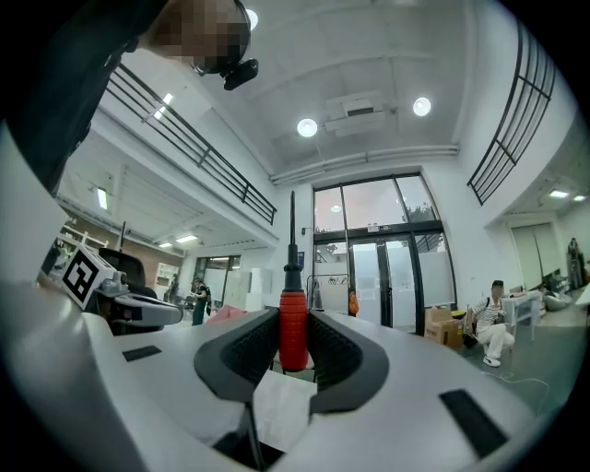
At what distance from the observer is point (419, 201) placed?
120.46 inches

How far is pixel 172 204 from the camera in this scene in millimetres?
2405

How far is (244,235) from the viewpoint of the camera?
11.285 ft

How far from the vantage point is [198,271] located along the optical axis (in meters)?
5.335

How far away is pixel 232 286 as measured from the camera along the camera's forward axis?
3710mm

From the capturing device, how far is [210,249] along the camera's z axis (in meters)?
5.295

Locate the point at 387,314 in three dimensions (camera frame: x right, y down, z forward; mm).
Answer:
(2116, 1704, 2586)

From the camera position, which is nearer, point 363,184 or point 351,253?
point 351,253

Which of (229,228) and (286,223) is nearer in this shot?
(229,228)

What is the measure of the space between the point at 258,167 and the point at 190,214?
8.113 ft

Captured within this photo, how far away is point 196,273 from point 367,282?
648.6 centimetres

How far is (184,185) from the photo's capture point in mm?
1881

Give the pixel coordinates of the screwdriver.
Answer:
[293, 339]

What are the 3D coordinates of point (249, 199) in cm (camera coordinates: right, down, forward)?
(-114.1, -102.0, 337.8)

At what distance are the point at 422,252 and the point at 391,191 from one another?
192.3 cm

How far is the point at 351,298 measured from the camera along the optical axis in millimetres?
2694

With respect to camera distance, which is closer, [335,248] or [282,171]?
[335,248]

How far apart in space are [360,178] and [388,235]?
1998mm
